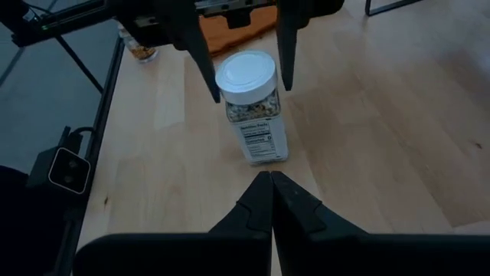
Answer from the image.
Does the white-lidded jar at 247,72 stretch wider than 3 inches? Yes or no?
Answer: No.
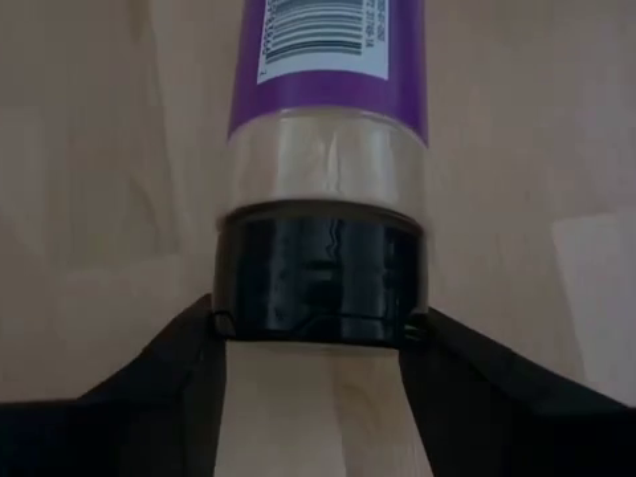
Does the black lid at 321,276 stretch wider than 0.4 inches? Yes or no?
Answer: Yes.
